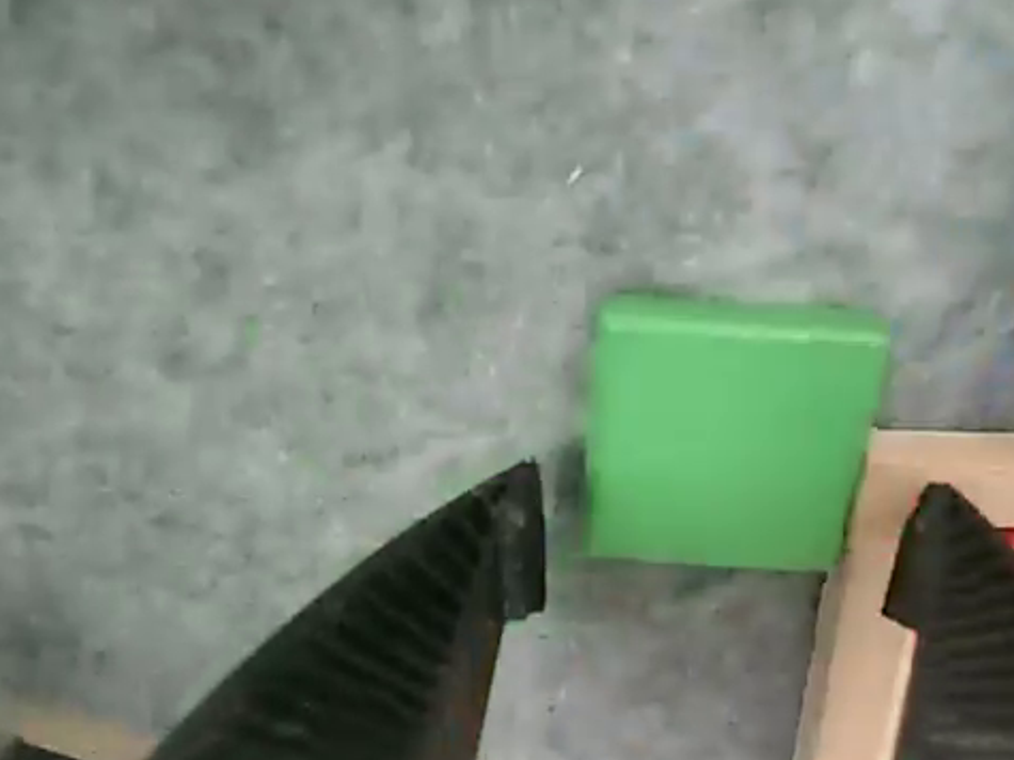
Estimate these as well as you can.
the green square near (735, 408) grip opening:
34 millimetres
